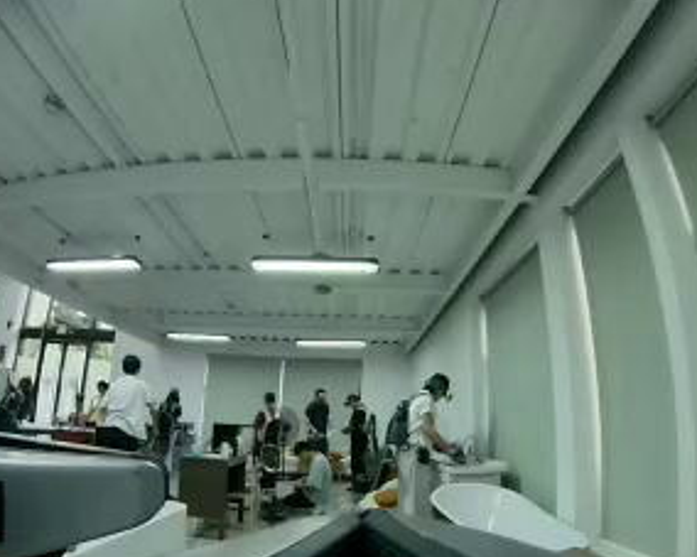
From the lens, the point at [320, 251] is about 357 centimetres away.
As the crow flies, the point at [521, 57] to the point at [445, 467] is 294 centimetres.
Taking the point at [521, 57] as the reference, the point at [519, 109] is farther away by 32 centimetres.
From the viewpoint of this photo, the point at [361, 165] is 259 centimetres away.
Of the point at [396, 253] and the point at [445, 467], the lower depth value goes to the point at [445, 467].
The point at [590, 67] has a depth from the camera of 154 centimetres.
